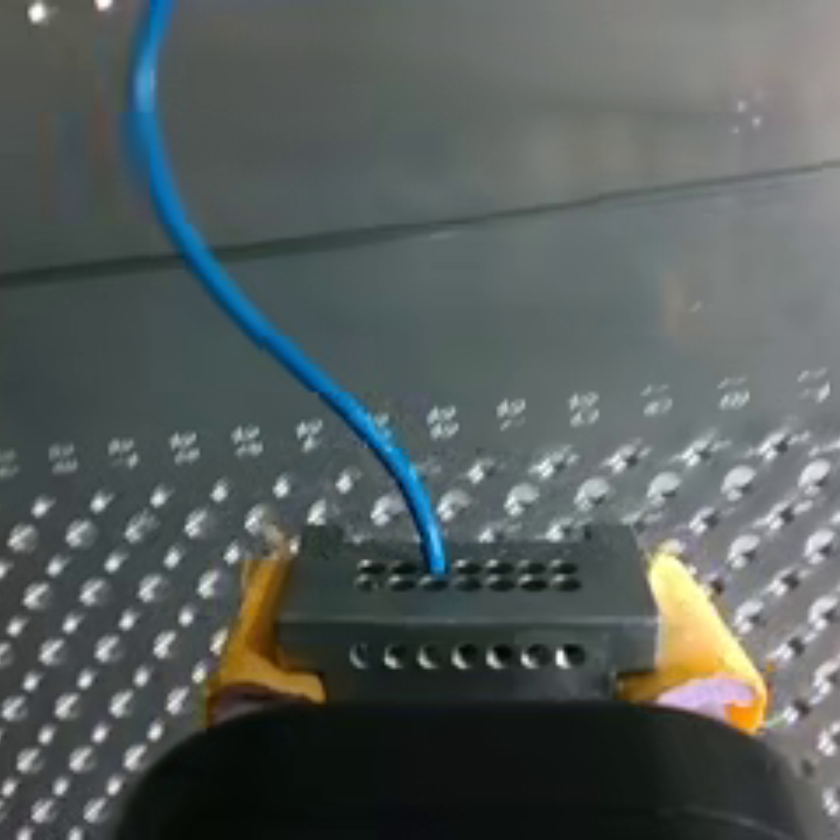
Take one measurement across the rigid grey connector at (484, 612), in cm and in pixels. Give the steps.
True span ≈ 4.0 cm
Edge pixels: (278, 612), (656, 612)
Apparent span = 656 - 278 = 378 px
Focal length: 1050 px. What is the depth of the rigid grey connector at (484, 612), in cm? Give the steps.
Depth = focal length × true span / apparent span = 1050 × 4.0 / 378 = 11.1 cm
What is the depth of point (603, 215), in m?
0.273
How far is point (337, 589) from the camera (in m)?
0.114
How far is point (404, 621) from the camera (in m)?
0.108
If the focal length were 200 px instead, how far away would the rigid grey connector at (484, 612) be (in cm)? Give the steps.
Depth = focal length × true span / apparent span = 200 × 4.0 / 378 = 2.1 cm
